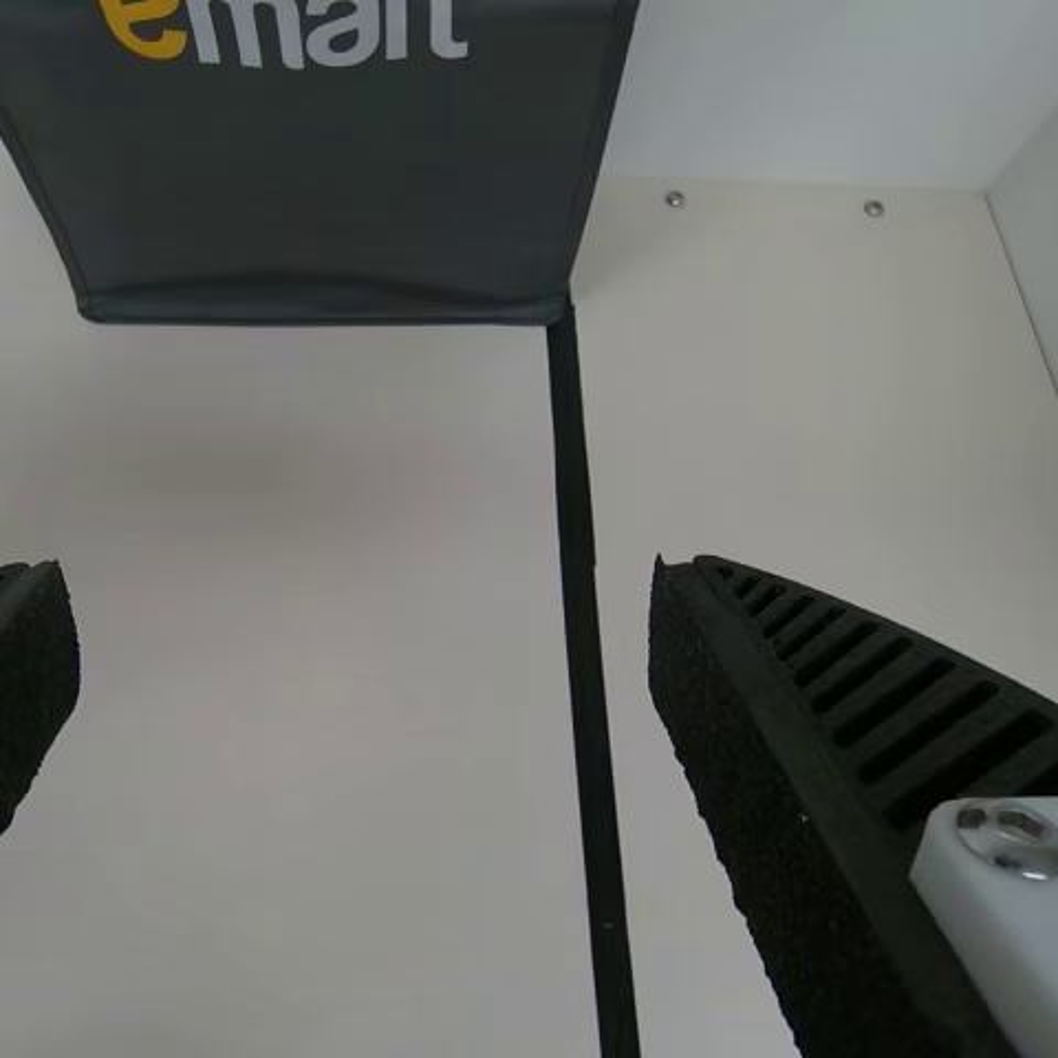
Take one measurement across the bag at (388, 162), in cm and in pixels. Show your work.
Actual span ≈ 28.9 cm
Edge pixels: (16, 162), (598, 162)
Span in the image = 598 - 16 = 582 px
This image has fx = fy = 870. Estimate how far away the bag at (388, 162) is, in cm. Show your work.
Depth = focal length × actual span / span in the image = 870 × 28.9 / 582 = 43.2 cm
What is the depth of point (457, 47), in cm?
36.2
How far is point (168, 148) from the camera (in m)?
0.408
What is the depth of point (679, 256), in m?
0.570
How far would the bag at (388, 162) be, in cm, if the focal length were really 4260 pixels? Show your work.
Depth = focal length × actual span / span in the image = 4260 × 28.9 / 582 = 211.5 cm
